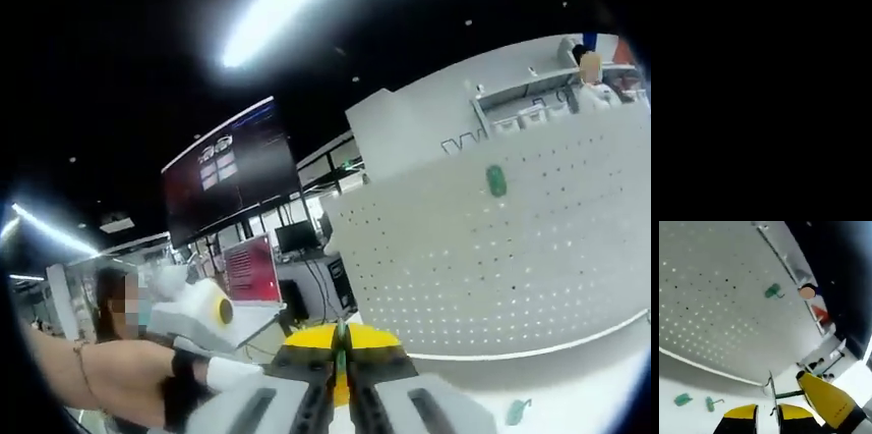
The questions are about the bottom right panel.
(1) Next: the white pegboard @ x=687, y=292 or point x=765, y=334, which is closer to the camera?
[A] the white pegboard @ x=687, y=292
[B] point x=765, y=334
Solution: [A] the white pegboard @ x=687, y=292
(2) What depth does the camera see point x=800, y=318 at?
[A] 447 millimeters
[B] 933 millimeters
Solution: [A] 447 millimeters
(3) Pick the farther one: point x=713, y=318 or point x=833, y=327.
[A] point x=833, y=327
[B] point x=713, y=318
Solution: [A] point x=833, y=327
